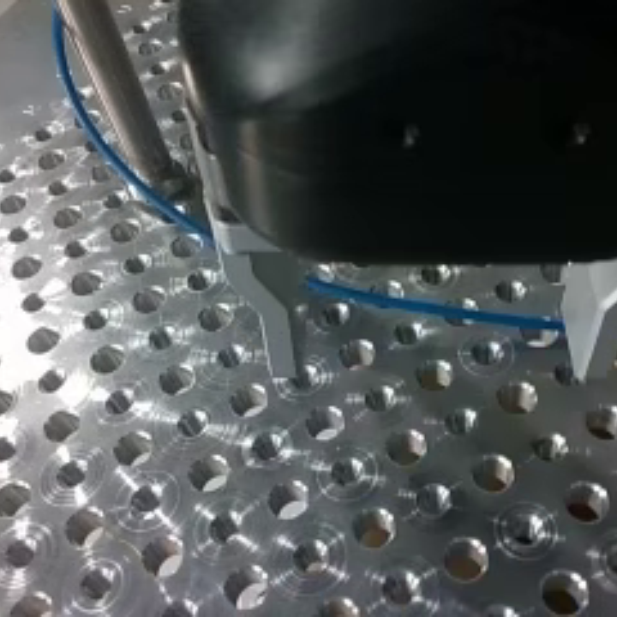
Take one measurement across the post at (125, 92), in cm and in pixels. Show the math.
True size ≈ 1.1 cm
Edge pixels: (101, 103), (139, 86)
Size in pixels = √((139 − 101)² + (103 − 86)²) = 42 px
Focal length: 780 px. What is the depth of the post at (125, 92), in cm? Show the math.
Depth = focal length × true size ÷ size in pixels = 780 × 1.1 ÷ 42 = 20.4 cm
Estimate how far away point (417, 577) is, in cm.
15.8
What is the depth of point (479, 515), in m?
0.164
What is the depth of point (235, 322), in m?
0.202
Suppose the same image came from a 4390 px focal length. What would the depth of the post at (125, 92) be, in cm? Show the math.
Depth = focal length × true size ÷ size in pixels = 4390 × 1.1 ÷ 42 = 115.0 cm
